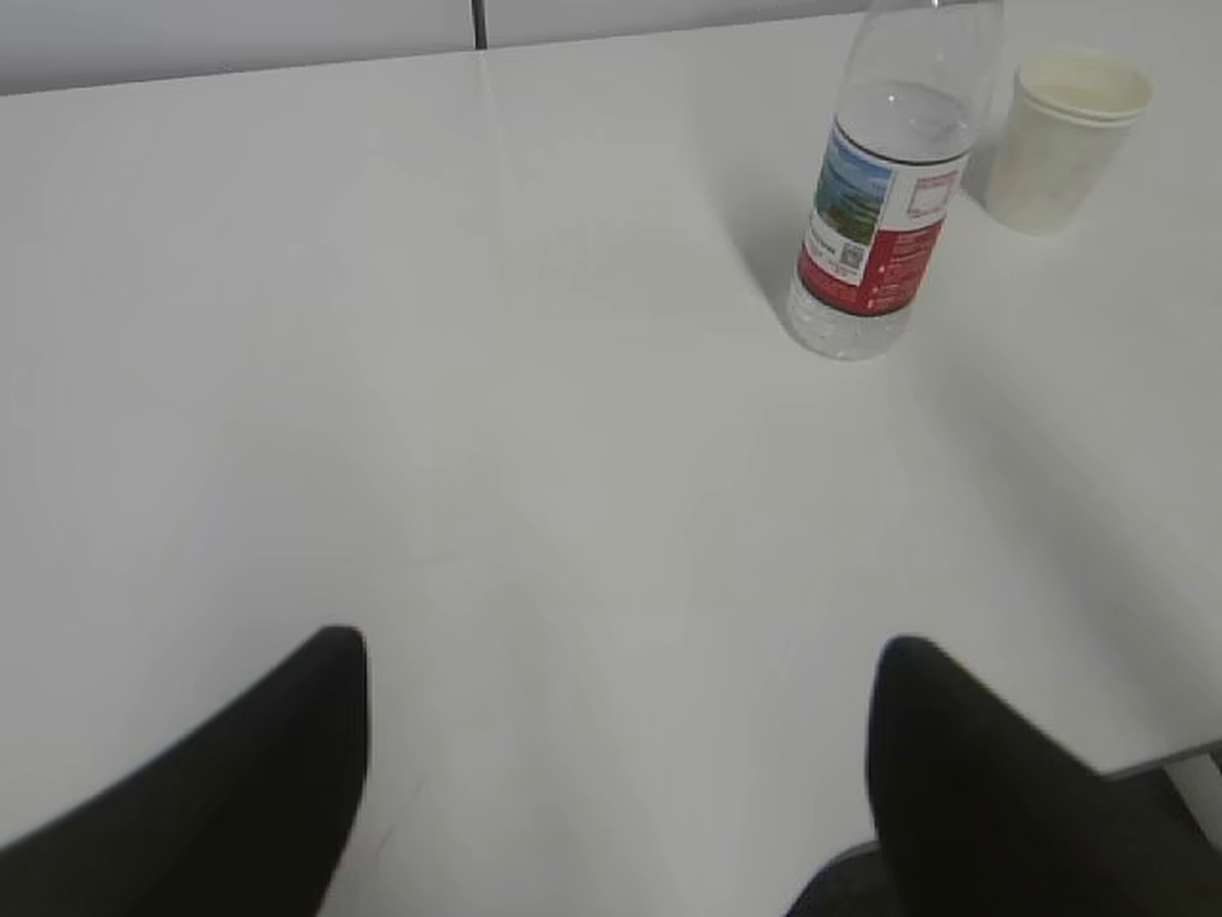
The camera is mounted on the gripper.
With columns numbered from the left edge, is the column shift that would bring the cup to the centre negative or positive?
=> Negative
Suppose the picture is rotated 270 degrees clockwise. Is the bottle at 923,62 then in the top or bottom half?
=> Top
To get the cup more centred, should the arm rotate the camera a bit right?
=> Yes
